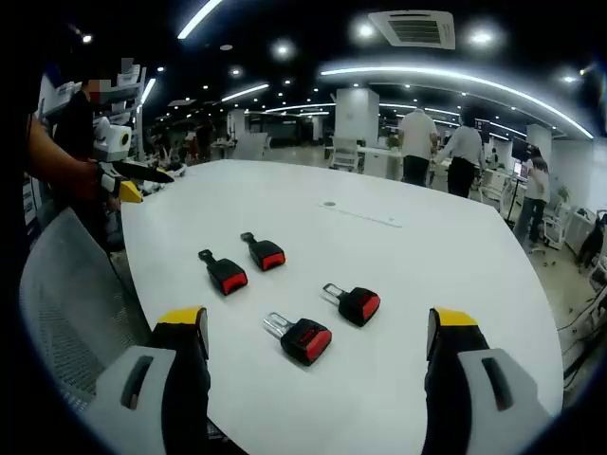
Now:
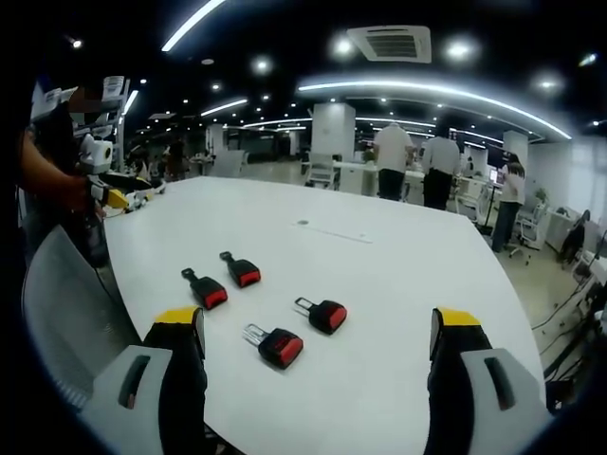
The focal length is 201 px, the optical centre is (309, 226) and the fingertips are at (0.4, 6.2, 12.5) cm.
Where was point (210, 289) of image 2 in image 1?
[228, 272]
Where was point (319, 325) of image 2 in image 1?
[350, 316]
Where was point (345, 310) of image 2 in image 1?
[379, 299]
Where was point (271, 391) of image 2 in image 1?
[290, 390]
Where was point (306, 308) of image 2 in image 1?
[336, 296]
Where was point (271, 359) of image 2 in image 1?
[294, 354]
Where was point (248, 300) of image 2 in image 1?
[271, 285]
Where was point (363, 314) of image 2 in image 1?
[396, 303]
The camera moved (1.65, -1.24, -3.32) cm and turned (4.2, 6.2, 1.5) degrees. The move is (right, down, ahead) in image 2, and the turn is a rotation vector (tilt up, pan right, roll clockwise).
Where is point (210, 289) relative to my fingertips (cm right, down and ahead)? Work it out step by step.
Match in image 1: (228, 272)
Lens distortion: too large to triangulate
Estimated depth ≈ 31.7 cm
Right of the camera ≈ -17.8 cm
Down from the camera ≈ 11.4 cm
From the fingertips = (right, down, depth) - fingertips = (-17.8, 11.4, 31.7) - (0.4, 6.2, 12.5) = (-18.2, 5.2, 19.2) cm
If I closed now, would that point be between the fingertips? no
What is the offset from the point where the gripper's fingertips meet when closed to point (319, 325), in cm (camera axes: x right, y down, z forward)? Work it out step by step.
Match in image 1: (350, 316)
Lens distortion: too large to triangulate
Estimated depth ≈ 28.8 cm
Right of the camera ≈ 1.5 cm
Down from the camera ≈ 15.6 cm
From the fingertips = (right, down, depth) - fingertips = (1.5, 15.6, 28.8) - (0.4, 6.2, 12.5) = (1.1, 9.4, 16.3) cm
If I closed now, would that point be between the fingertips? no
